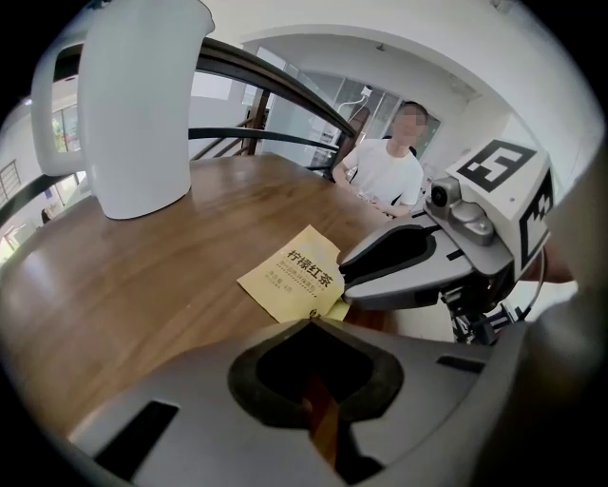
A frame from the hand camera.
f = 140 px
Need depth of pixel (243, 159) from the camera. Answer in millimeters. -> About 325mm.
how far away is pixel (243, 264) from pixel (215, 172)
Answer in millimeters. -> That's roughly 223mm.
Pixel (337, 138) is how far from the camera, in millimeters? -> Its depth is about 1061mm.
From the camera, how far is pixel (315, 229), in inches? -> Maybe 8.0in.
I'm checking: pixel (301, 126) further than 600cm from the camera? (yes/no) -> No
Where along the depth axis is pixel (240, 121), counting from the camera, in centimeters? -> I'd estimate 155.2cm.
